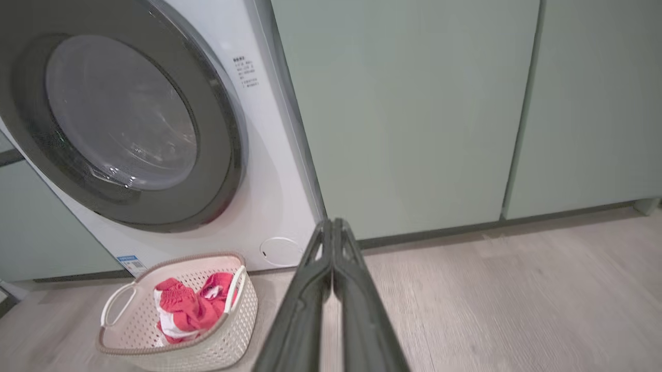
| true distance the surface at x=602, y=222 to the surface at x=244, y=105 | 95.1 cm |
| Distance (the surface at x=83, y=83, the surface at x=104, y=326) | 49.6 cm |
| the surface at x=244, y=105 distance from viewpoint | 46.0 cm |
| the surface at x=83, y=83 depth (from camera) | 46.8 cm |
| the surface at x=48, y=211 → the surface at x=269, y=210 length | 62.1 cm |
